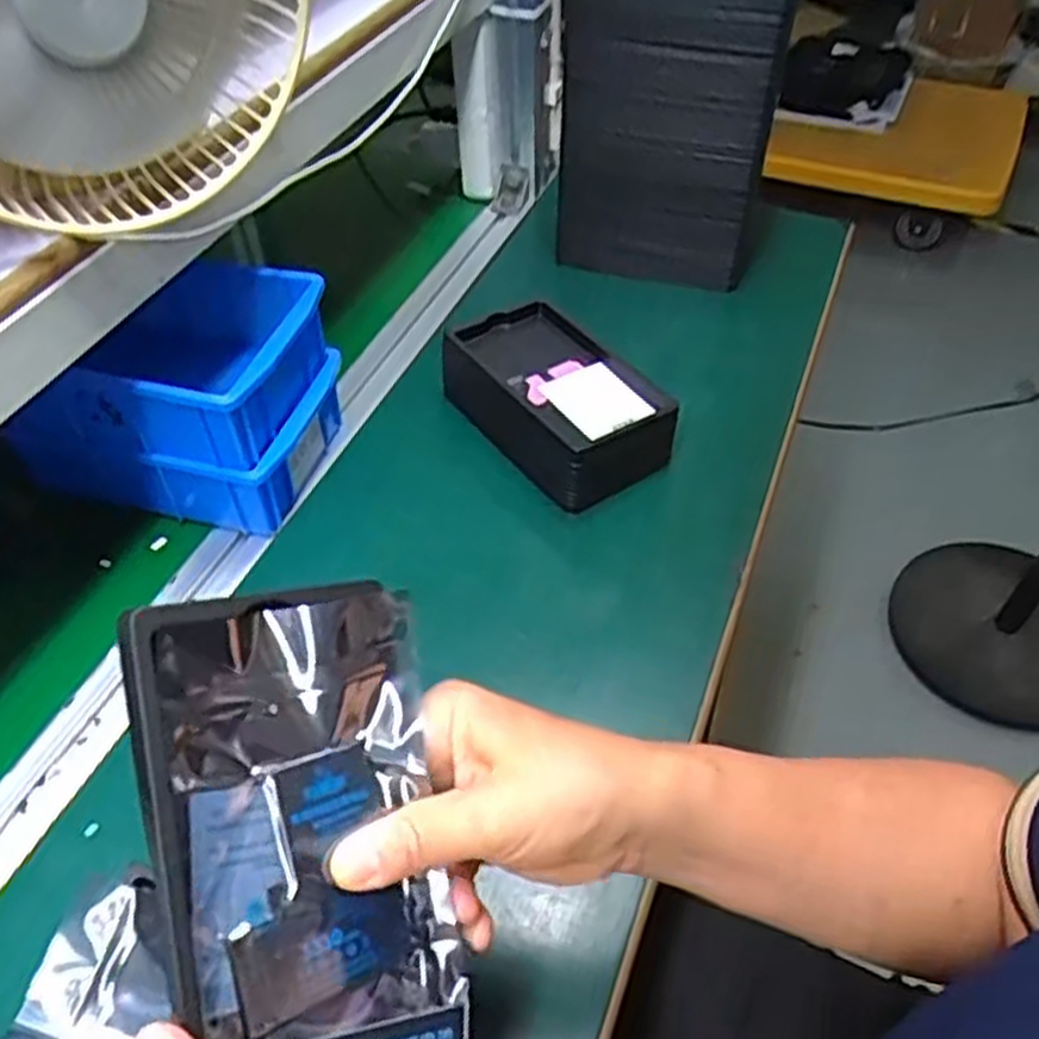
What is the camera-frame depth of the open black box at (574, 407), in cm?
65.7
